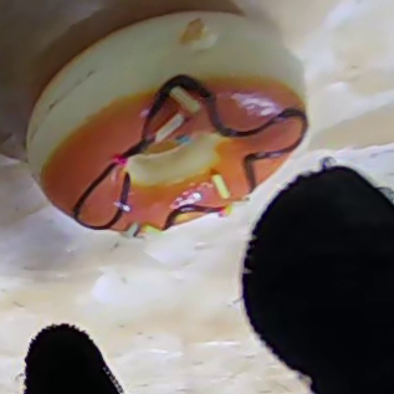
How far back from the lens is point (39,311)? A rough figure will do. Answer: Roughly 21 centimeters from the viewpoint.
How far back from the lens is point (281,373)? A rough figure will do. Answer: Roughly 32 centimeters from the viewpoint.
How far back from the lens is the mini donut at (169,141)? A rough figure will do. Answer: Roughly 12 centimeters from the viewpoint.
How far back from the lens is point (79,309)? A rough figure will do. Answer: Roughly 21 centimeters from the viewpoint.
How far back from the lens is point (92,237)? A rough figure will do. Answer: Roughly 18 centimeters from the viewpoint.
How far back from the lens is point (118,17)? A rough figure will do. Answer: Roughly 12 centimeters from the viewpoint.
